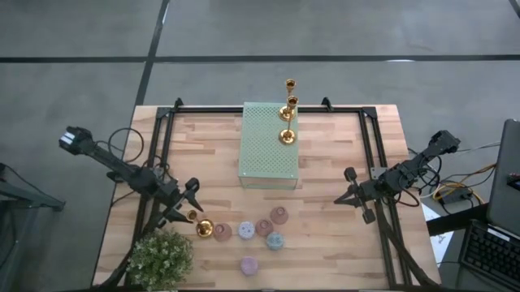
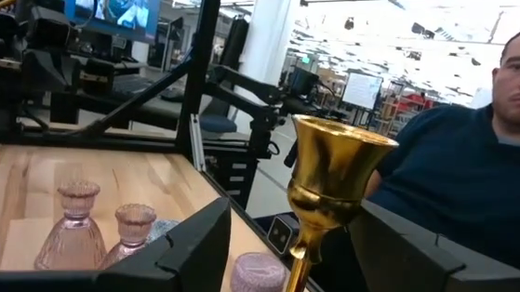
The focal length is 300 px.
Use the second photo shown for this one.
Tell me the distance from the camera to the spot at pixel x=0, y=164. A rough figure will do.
roughly 18 in
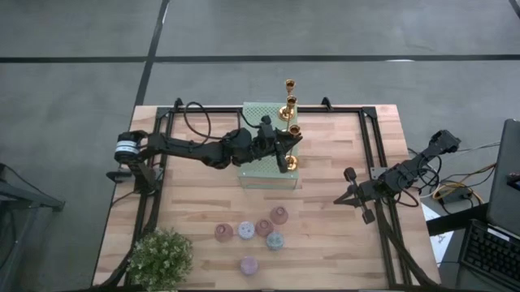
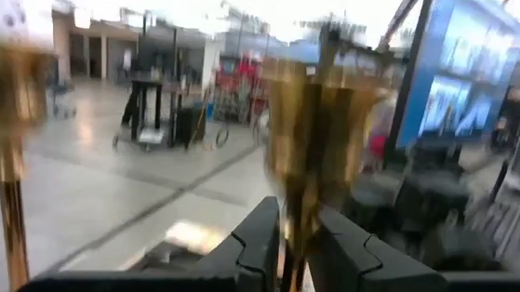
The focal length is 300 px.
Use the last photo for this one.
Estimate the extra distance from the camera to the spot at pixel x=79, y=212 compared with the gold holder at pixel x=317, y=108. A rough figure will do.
roughly 89 in
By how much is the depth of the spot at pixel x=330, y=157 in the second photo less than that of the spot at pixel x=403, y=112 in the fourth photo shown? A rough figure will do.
22 in
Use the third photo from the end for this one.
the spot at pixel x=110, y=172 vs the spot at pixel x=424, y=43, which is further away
the spot at pixel x=424, y=43
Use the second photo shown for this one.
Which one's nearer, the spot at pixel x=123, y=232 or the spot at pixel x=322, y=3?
the spot at pixel x=123, y=232
